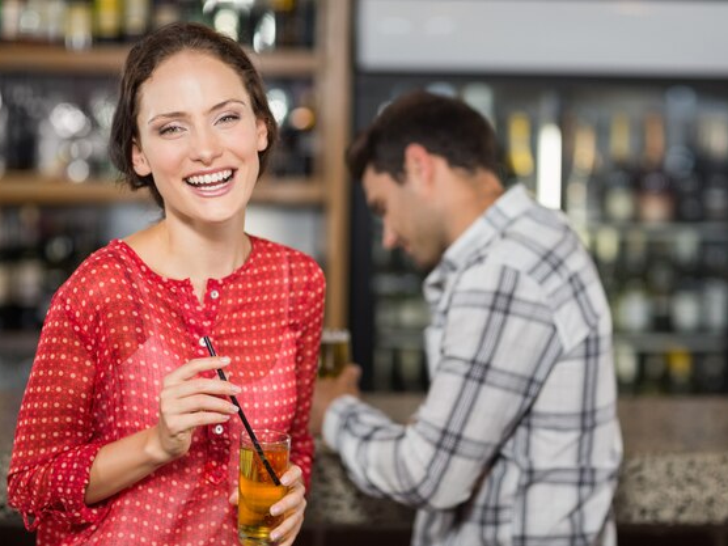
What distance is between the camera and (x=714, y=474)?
190cm

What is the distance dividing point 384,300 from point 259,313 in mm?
2728

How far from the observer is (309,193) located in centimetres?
374

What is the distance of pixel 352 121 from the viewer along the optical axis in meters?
3.77

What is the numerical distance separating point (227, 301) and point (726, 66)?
314 cm

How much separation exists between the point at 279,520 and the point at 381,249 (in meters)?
2.78

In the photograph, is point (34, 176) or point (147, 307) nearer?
point (147, 307)

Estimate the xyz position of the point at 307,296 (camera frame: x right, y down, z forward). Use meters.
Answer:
(-0.07, 0.03, 1.31)

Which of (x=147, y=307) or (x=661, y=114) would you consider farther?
(x=661, y=114)

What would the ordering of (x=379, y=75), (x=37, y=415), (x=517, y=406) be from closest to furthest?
(x=37, y=415) < (x=517, y=406) < (x=379, y=75)

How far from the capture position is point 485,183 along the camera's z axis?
1832 mm

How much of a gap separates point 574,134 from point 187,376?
3.19m

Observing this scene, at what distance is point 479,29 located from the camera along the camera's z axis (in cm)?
378

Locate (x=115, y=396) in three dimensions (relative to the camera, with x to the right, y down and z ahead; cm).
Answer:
(-28, 14, 117)

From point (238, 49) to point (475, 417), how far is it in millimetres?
691

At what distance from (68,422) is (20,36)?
295 cm

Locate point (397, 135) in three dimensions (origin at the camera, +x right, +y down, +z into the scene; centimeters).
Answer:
(6, -24, 185)

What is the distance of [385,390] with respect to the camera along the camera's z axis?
3.98 meters

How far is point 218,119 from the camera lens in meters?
1.17

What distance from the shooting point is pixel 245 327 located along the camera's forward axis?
1238mm

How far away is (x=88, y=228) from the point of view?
406 cm

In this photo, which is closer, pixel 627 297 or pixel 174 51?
pixel 174 51

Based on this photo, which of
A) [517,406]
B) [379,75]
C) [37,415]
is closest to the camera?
[37,415]
